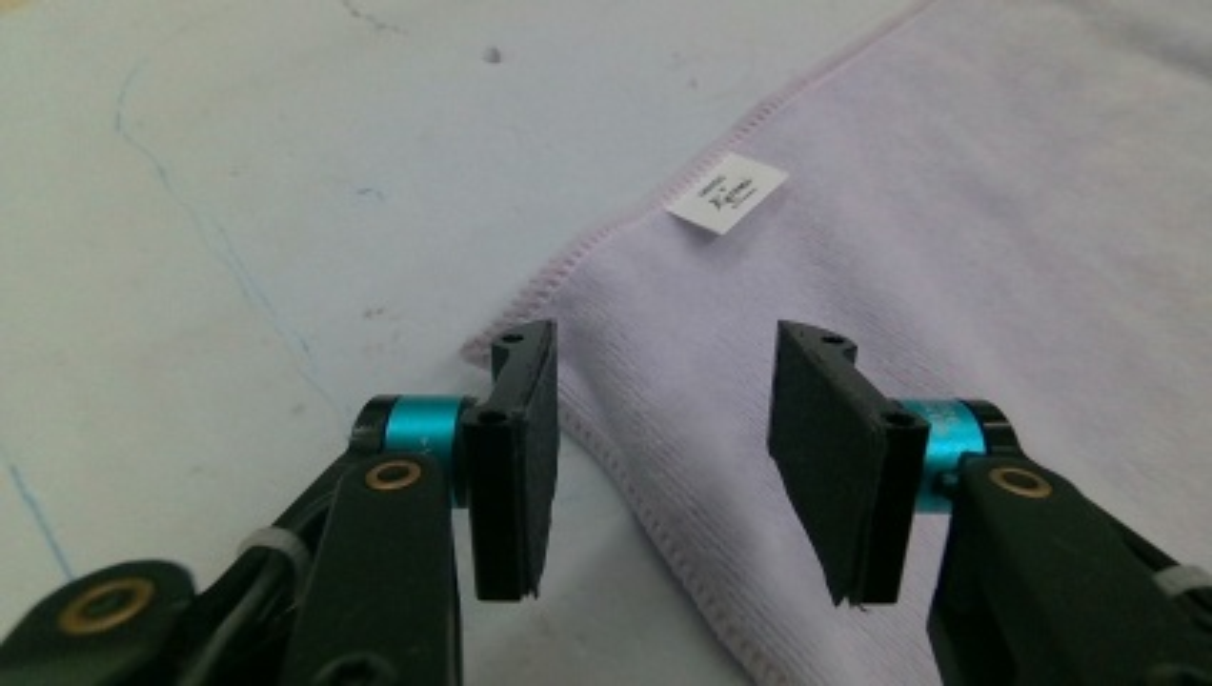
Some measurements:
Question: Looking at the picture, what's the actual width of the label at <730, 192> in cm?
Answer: 1.5 cm.

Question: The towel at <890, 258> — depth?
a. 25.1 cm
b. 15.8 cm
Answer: b. 15.8 cm

